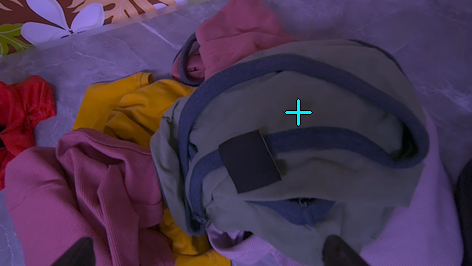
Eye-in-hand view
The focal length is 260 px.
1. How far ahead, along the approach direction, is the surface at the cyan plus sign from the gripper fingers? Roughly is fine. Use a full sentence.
The approach depth from the fingertips to the surface at the cyan plus sign is about 0.12 meters.
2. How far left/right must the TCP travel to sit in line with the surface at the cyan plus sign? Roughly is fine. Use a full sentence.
To be in line with the surface at the cyan plus sign, the fingertips should slide 0.07 meters to the right.
